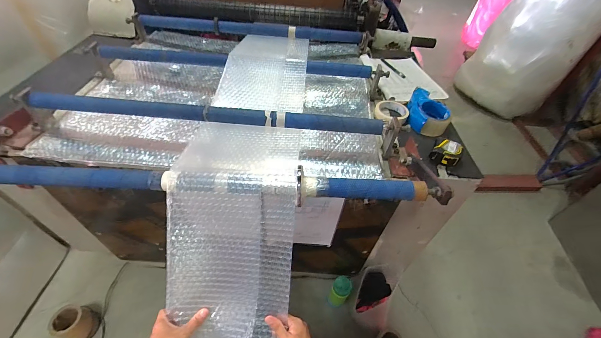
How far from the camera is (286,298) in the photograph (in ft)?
1.637

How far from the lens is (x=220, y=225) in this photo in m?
0.481

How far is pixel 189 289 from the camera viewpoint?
1.612 ft

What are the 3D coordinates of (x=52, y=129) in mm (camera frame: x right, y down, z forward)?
(-616, -97, 655)

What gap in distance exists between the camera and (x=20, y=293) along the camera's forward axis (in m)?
1.029

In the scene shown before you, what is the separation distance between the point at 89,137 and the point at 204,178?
399mm

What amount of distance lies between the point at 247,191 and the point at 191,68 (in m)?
0.657

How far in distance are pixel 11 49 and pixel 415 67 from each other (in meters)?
1.385

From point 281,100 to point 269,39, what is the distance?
380 mm

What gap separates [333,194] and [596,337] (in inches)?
57.25

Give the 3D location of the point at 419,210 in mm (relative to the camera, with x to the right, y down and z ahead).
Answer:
(331, 115, 736)

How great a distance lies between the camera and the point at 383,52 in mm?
1112

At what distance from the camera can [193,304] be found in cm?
50.1

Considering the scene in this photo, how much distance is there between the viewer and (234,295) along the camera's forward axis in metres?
0.493

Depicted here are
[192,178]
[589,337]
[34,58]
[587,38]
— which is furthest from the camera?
[587,38]

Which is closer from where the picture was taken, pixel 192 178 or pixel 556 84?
pixel 192 178

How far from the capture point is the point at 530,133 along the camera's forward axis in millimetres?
2076

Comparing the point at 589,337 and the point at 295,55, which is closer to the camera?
the point at 295,55

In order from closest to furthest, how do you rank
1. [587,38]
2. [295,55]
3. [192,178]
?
[192,178]
[295,55]
[587,38]

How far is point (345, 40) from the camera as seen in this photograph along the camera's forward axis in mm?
1080

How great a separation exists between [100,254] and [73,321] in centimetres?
34.8

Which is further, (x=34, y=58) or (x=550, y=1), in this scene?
(x=550, y=1)

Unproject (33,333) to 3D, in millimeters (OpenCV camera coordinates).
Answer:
(-1012, 624, 1000)
